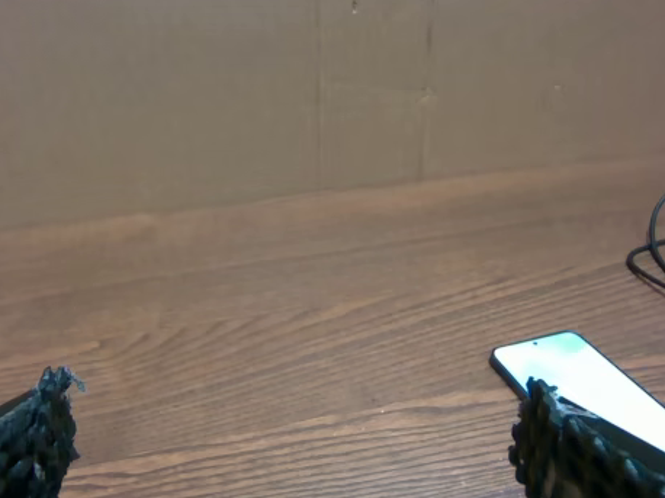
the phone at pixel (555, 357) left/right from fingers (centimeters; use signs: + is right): +18
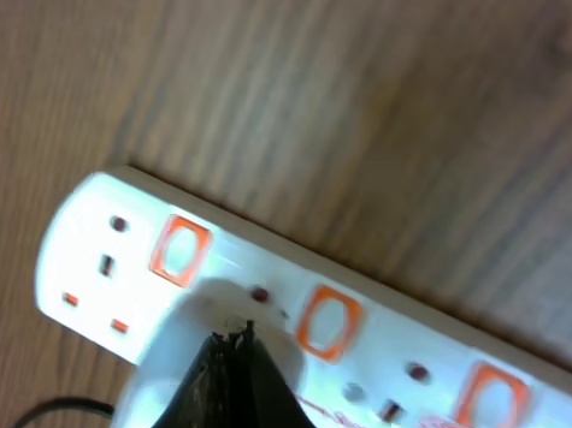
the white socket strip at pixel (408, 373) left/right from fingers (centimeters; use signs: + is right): +5
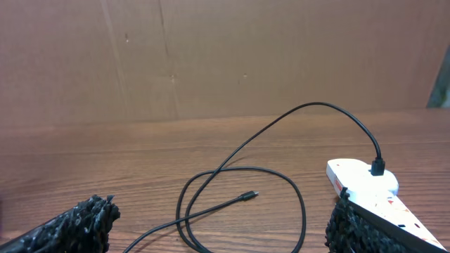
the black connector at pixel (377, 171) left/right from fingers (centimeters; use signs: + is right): +19
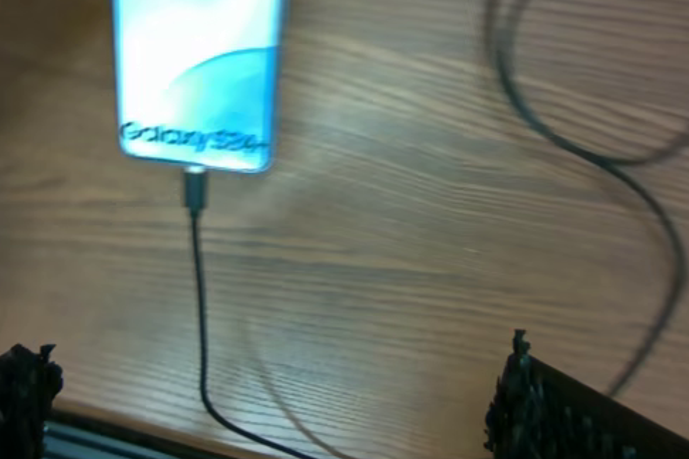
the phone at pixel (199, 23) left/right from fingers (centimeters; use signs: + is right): -3
